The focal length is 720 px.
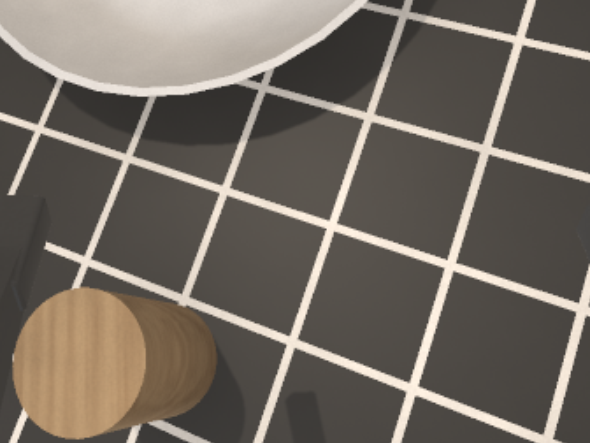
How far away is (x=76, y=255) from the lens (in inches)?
10.10

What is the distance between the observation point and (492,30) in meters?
0.244

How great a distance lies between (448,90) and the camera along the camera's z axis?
0.797ft

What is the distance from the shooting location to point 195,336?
0.225 meters

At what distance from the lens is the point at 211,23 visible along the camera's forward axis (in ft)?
0.843

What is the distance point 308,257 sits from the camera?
242 millimetres

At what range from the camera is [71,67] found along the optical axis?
23.7cm

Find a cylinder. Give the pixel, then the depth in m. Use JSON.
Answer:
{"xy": [109, 363], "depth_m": 0.182}

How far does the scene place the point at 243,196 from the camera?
0.818ft
